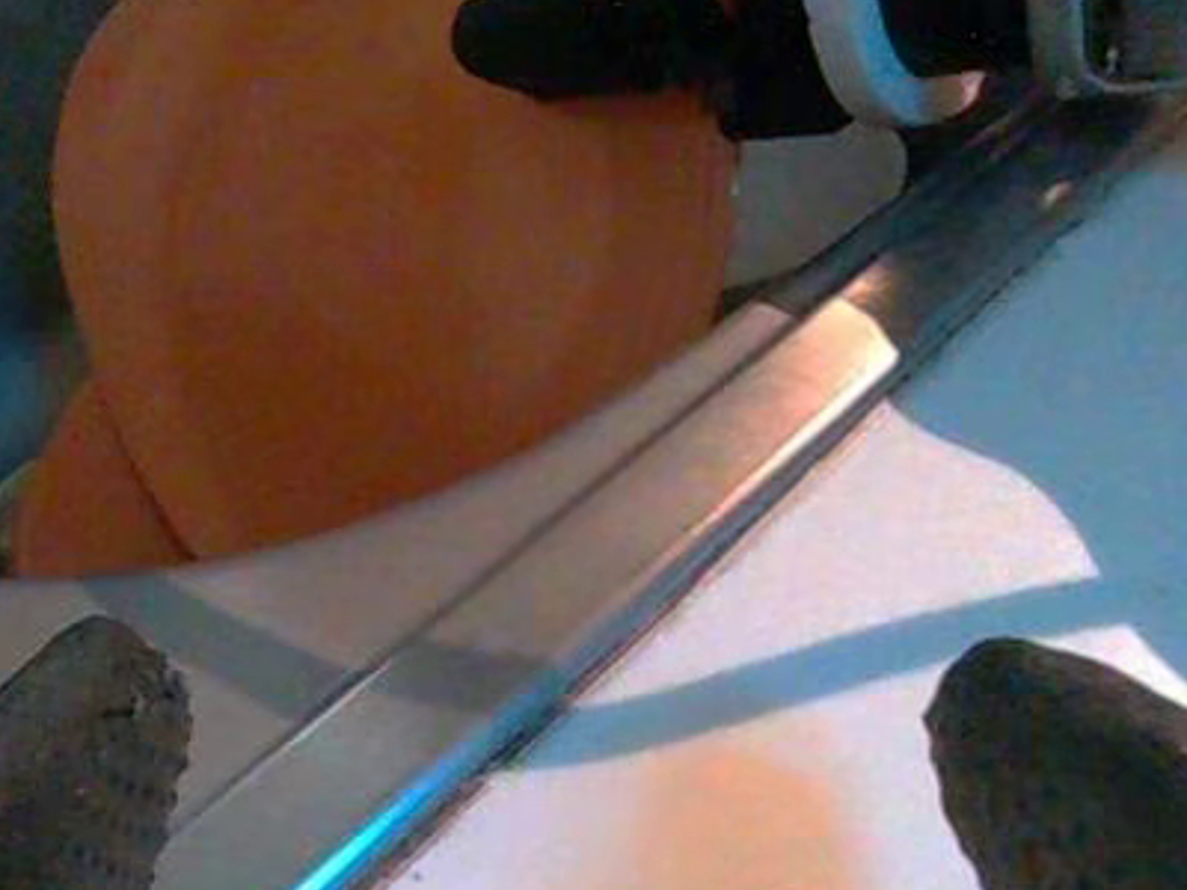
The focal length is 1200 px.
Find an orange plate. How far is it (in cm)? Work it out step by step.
Location: (357, 271)
Edge pixels: (62, 257), (706, 119)
Size in the image = √((706 - 62)² + (257 - 119)²) = 659 px
Physical size ≈ 14.9 cm
Depth = focal length · physical size / size in the image = 1200 · 14.9 / 659 = 27.1 cm
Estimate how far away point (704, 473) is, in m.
0.18
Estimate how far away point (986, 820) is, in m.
0.09
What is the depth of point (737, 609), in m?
0.16
